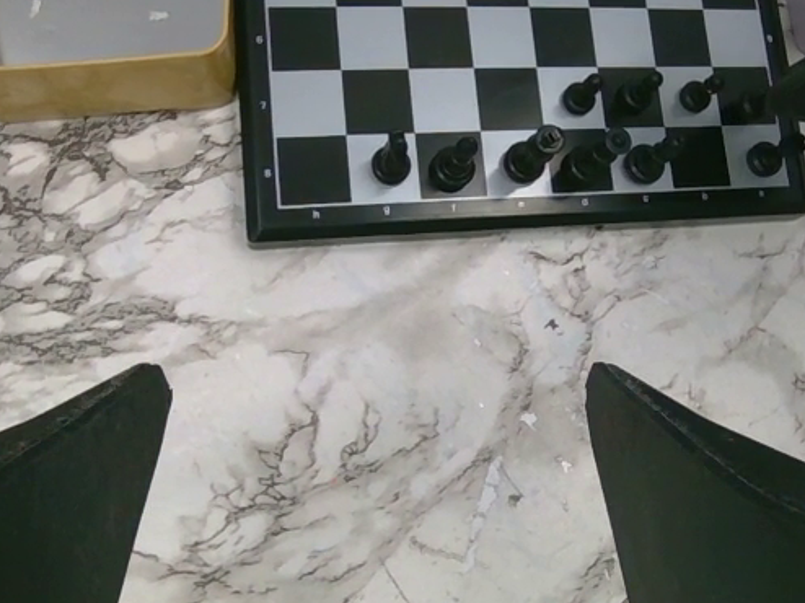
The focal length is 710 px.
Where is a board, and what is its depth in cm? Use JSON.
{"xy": [434, 4], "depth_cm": 33.8}
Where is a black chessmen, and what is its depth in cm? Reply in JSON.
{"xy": [390, 158], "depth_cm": 30.2}
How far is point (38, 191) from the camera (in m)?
0.312
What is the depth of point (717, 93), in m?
0.357
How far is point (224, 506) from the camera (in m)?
0.306
